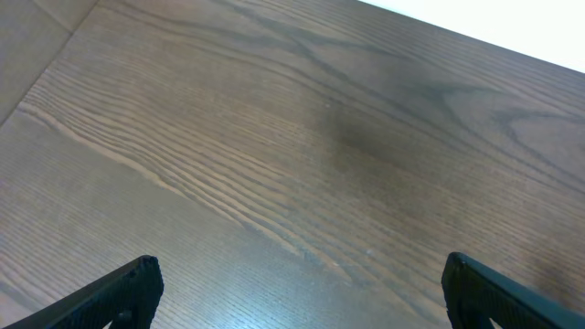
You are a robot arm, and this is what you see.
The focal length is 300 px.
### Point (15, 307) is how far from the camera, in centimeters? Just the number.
34.6

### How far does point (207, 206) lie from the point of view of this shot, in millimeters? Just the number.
360

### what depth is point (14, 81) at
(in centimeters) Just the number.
41.4

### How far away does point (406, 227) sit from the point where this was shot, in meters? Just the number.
0.336

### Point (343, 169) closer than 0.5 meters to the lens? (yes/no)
yes

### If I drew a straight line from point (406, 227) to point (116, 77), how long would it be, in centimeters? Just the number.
43.9

